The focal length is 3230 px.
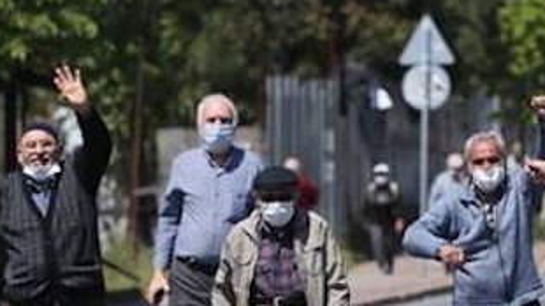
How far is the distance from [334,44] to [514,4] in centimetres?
300

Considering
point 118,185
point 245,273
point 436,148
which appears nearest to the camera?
point 245,273

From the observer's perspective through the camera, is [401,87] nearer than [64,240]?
No

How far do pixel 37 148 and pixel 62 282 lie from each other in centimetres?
66

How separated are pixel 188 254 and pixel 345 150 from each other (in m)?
34.0

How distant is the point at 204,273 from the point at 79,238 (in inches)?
45.7

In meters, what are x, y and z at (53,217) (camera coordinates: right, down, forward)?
(-1.06, 0.31, 15.67)

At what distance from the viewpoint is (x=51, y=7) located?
33.4 metres

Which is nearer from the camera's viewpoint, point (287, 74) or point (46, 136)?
point (46, 136)

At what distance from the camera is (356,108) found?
5195cm

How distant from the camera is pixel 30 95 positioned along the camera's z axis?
125ft

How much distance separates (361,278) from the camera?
4227 centimetres

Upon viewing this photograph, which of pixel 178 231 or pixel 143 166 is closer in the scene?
pixel 178 231

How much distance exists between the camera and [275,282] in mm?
14789

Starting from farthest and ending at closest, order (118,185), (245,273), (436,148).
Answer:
(436,148) → (118,185) → (245,273)

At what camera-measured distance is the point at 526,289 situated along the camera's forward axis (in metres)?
15.8

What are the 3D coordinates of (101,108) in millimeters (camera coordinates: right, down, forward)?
(-2263, -592, 42686)

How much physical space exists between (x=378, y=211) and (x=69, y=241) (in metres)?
28.8

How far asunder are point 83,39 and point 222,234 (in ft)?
56.9

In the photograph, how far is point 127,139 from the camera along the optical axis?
45.5 metres

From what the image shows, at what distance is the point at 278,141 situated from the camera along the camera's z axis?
4793 cm

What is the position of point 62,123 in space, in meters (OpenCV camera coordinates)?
(-2.65, -0.37, 40.76)

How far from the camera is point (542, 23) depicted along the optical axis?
51.9m
